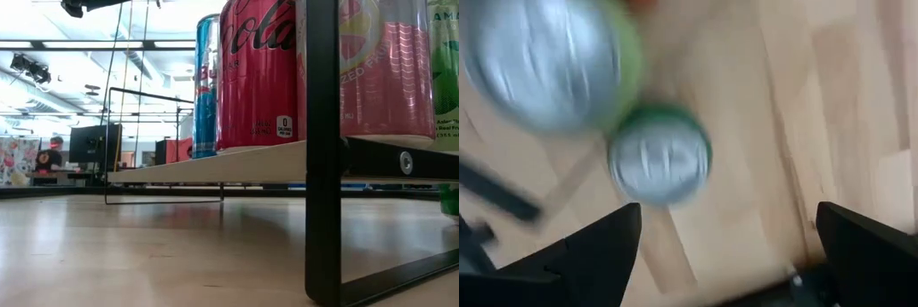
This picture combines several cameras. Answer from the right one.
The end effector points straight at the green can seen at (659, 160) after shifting 0.037 meters to the left and 0.000 meters up.
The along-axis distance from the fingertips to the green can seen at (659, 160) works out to 0.055 meters.
